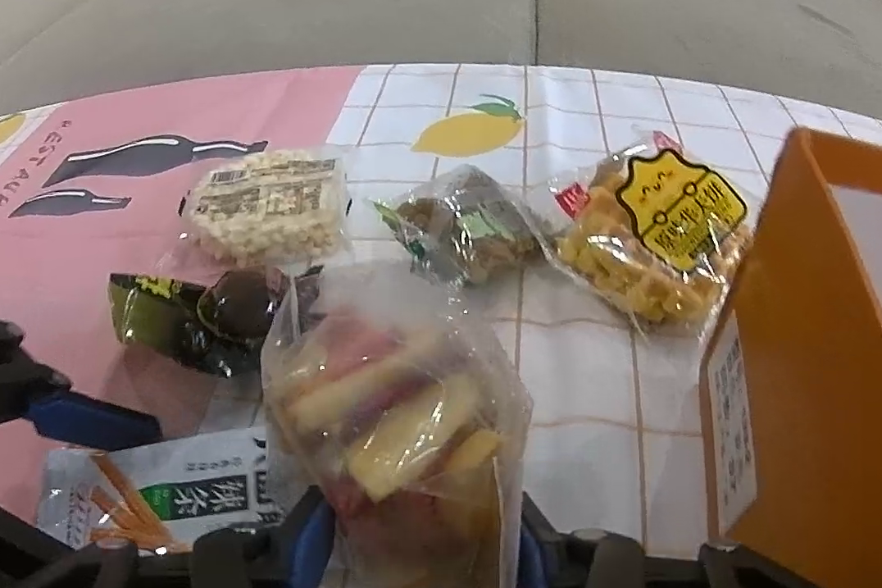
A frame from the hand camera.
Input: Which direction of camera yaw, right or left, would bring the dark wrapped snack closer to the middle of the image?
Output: Left
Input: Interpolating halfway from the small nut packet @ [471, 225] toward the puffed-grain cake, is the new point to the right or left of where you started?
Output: Left
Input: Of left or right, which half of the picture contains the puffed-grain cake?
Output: Left
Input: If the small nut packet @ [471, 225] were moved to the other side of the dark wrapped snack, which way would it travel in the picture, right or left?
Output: Left
